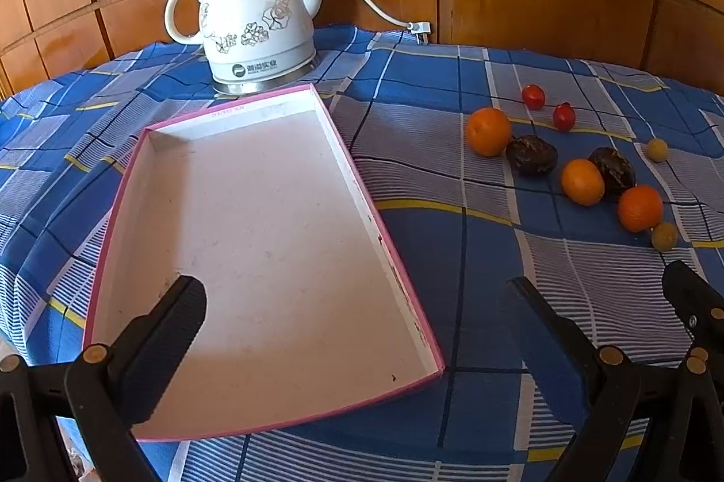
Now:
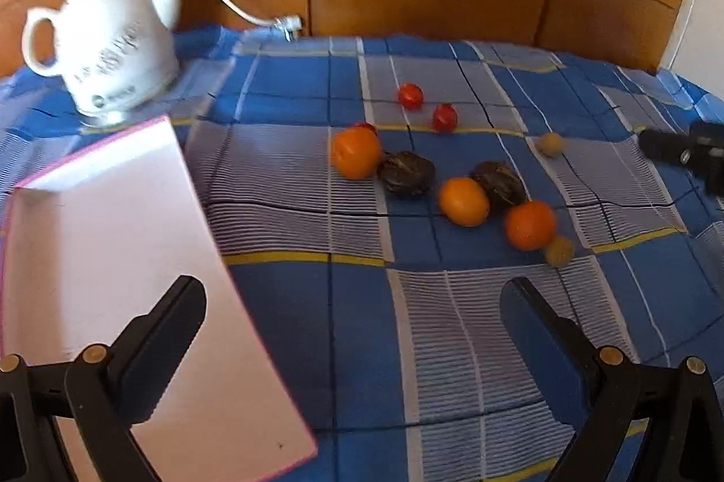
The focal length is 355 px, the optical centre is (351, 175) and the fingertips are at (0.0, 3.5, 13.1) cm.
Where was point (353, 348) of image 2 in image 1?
[481, 292]
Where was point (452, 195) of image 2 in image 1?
[573, 172]
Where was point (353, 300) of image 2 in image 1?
[484, 250]
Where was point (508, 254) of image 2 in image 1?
[619, 233]
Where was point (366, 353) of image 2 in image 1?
[492, 298]
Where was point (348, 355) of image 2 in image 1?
[475, 298]
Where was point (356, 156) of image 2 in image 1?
[490, 131]
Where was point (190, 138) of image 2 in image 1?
[332, 107]
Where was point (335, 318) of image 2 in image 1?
[468, 262]
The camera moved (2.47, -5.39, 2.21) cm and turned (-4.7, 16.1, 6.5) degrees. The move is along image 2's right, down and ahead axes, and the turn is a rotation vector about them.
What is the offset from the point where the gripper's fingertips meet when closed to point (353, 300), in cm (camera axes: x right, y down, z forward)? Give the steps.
In image 1: (484, 250)
Lens distortion: small
Corrected for the turn = (484, 250) rotated by (4.7, -16.1, -6.5) degrees = (383, 207)
Shift in y = 207 - 300 = -93 px
Pixels from centre = 207 - 175 = 32 px
Depth = (focal length * move down - pixels from centre * move ahead) / shift = (355 * (-5.39) - 32 * 2.21) / (-93) = (-1913.45 - 70.72) / (-93) = -1984.17 / (-93) = 21.3 cm
Right of the camera: about 0.1 cm
Down from the camera: about 7.9 cm
From the fingertips = (right, down, depth) - fingertips = (0.1, 7.9, 21.3) - (0.0, 3.5, 13.1) = (0.1, 4.4, 8.2) cm
Between the fingers? no
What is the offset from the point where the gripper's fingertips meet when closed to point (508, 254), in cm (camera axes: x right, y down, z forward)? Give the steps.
In image 1: (619, 233)
Lens distortion: large, but it has little effect on this depth
Corrected for the turn = (619, 233) rotated by (4.7, -16.1, -6.5) degrees = (488, 176)
Shift in y = 176 - 254 = -78 px
Pixels from centre = 176 - 175 = 1 px
Depth = (focal length * move down - pixels from centre * move ahead) / shift = (355 * (-5.39) - 1 * 2.21) / (-78) = (-1913.45 - 2.21) / (-78) = -1915.66 / (-78) = 24.6 cm
Right of the camera: about 11.9 cm
Down from the camera: about 6.0 cm
From the fingertips = (right, down, depth) - fingertips = (11.9, 6.0, 24.6) - (0.0, 3.5, 13.1) = (11.9, 2.5, 11.5) cm
Between the fingers? no
